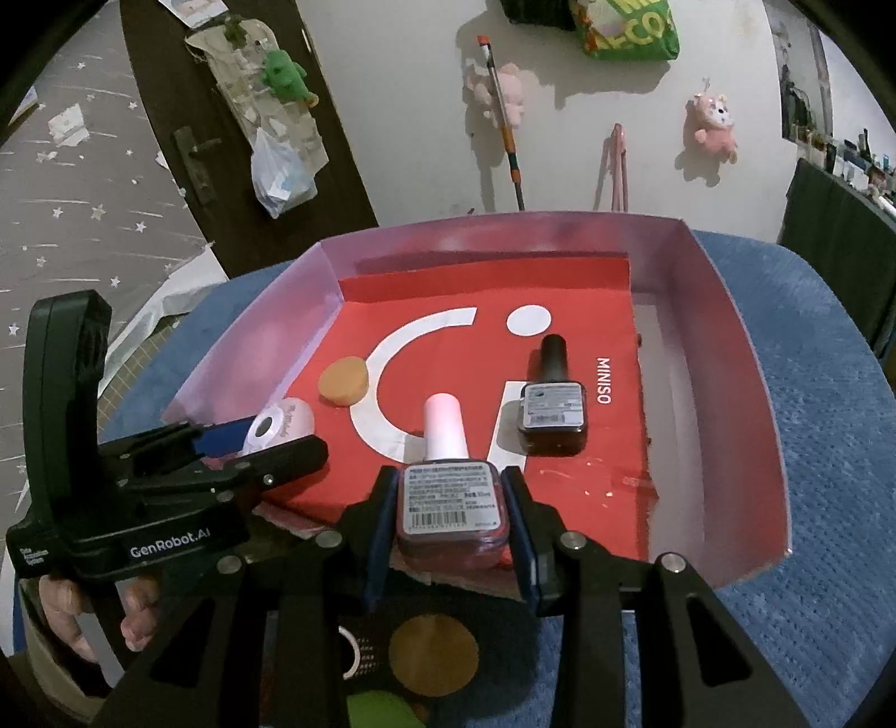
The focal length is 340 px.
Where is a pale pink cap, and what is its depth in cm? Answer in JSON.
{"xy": [443, 423], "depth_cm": 13.5}
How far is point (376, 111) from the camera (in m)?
1.01
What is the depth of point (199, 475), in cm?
11.1
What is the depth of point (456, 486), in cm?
10.6
